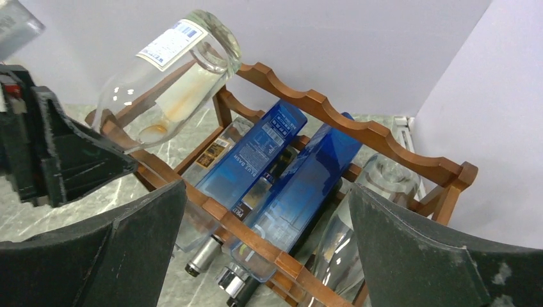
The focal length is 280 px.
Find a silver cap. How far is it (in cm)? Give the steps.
Position in the image: (228, 281)
Edges: (219, 273), (240, 290)
Size in the image = √((240 - 219)² + (290 - 273)²) = 27 px
Physical size ≈ 3.2 cm
Depth = focal length × physical size / size in the image = 280 × 3.2 / 27 = 33.2 cm
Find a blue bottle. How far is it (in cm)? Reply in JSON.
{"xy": [310, 177], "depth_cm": 39.2}
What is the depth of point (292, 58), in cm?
58.8
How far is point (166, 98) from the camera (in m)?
0.313
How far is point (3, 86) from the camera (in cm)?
19.5
